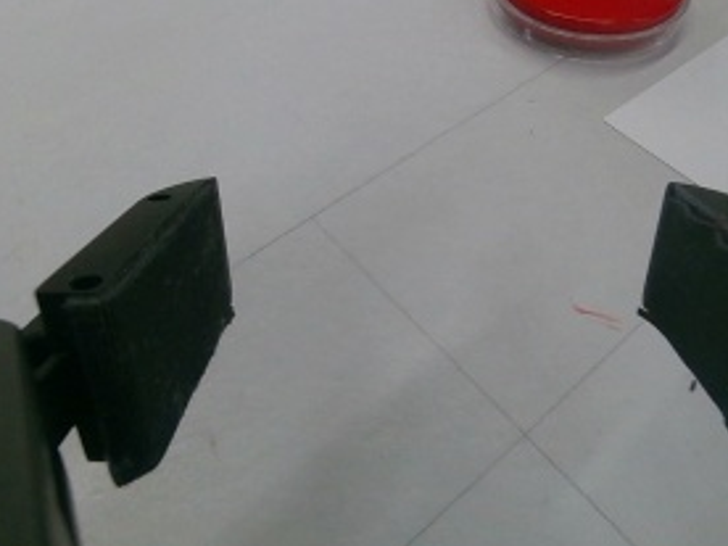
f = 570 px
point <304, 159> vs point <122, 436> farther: point <304, 159>
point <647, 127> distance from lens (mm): 197
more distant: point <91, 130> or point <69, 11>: point <69, 11>
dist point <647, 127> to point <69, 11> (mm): 245
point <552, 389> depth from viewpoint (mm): 147
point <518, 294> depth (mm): 163
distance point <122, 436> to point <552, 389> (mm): 108
